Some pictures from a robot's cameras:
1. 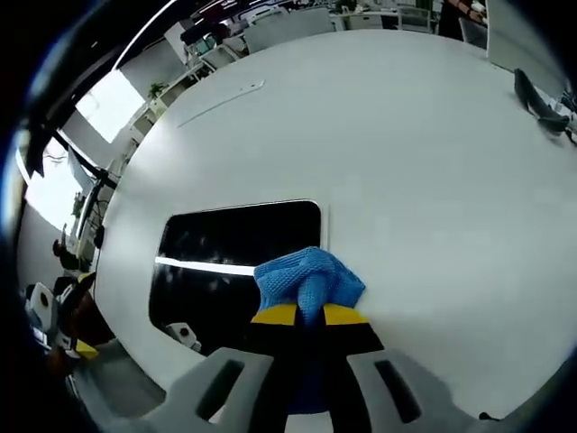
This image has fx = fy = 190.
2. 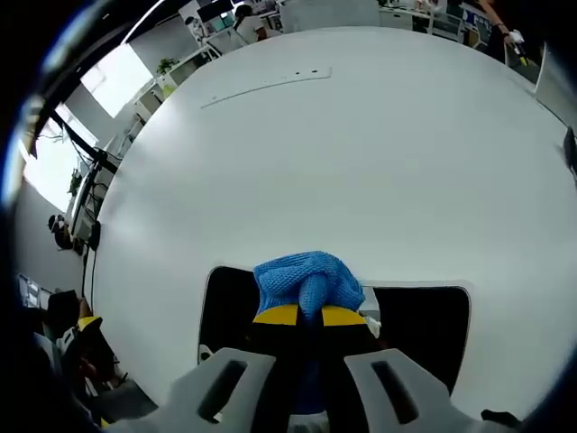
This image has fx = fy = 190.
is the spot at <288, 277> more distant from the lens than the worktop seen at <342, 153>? no
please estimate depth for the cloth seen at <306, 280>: 105 millimetres
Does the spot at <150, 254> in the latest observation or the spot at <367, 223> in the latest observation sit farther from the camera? the spot at <150, 254> in the latest observation
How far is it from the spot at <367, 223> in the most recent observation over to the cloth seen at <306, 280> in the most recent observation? 77 millimetres
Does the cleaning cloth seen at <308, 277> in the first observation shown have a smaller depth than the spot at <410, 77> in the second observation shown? yes
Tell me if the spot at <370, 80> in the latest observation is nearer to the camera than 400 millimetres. yes
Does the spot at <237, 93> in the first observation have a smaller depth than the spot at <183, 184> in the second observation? no
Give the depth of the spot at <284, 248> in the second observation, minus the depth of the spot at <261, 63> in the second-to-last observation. -327 millimetres
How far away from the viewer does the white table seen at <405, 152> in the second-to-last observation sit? 167 millimetres
